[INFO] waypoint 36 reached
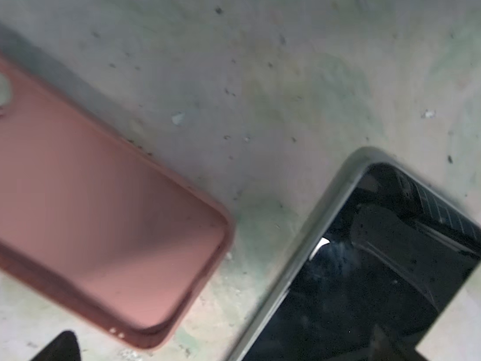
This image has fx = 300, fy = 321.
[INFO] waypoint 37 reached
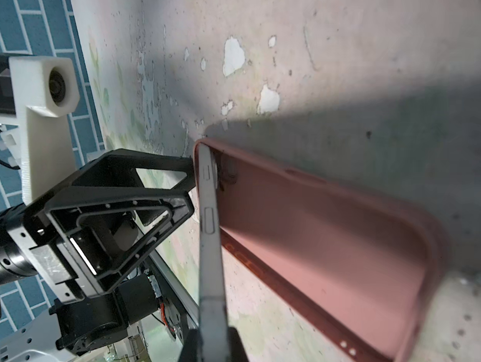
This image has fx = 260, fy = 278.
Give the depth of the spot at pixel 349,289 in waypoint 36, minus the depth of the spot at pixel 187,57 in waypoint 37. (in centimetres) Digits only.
-3.9
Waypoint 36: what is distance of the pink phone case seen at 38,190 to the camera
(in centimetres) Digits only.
12.6
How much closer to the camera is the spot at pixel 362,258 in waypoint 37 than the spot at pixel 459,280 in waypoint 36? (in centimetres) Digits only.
4.1
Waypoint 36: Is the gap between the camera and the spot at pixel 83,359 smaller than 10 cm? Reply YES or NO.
NO.
